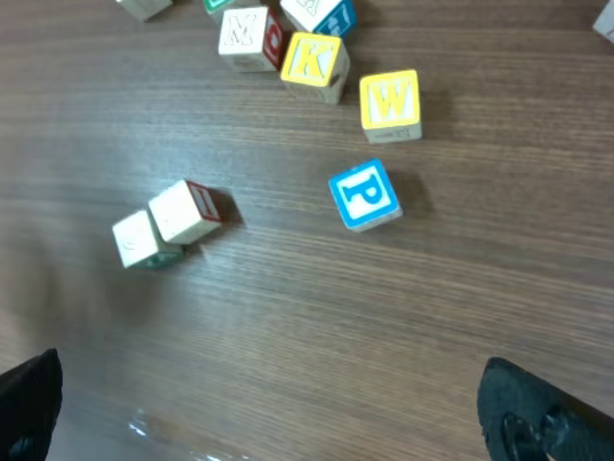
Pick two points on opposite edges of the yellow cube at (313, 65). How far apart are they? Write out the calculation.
Physical span ≈ 3.9 cm
Edge pixels: (285, 59), (348, 73)
Span in the image = √((348 - 285)² + (73 - 59)²) = 65 px
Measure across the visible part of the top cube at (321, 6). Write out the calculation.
Physical span ≈ 4.3 cm
Edge pixels: (282, 0), (353, 11)
Span in the image = √((353 - 282)² + (11 - 0)²) = 72 px
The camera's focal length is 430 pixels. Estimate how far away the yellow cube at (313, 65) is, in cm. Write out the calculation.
Depth = focal length × physical span / span in the image = 430 × 3.9 / 65 = 25.8 cm
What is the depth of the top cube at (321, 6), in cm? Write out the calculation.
Depth = focal length × physical span / span in the image = 430 × 4.3 / 72 = 25.7 cm
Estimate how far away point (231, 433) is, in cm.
27.6
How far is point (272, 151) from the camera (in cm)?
28.4
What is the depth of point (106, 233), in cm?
32.8
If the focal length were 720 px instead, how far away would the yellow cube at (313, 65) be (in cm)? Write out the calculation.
Depth = focal length × physical span / span in the image = 720 × 3.9 / 65 = 43.2 cm
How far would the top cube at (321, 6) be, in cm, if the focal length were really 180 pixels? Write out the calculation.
Depth = focal length × physical span / span in the image = 180 × 4.3 / 72 = 10.8 cm
